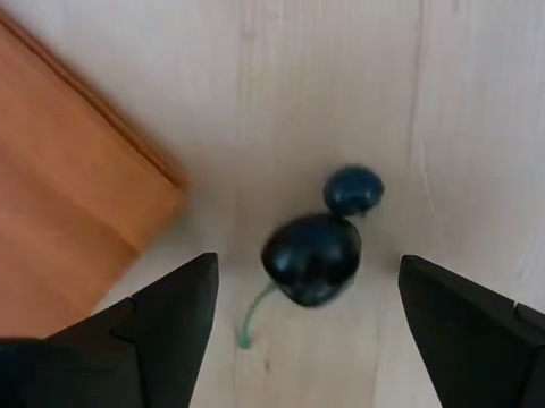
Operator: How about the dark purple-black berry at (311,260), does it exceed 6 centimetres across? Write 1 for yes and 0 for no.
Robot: 0
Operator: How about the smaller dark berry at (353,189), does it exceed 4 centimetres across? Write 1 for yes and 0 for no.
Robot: 0
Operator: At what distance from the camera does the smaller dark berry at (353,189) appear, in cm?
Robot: 10.0 centimetres.
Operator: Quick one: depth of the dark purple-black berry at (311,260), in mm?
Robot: 99 millimetres.
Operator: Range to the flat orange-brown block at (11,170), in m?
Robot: 0.102 metres.
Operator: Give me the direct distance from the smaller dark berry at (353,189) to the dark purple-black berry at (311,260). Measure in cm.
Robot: 2.2 centimetres.
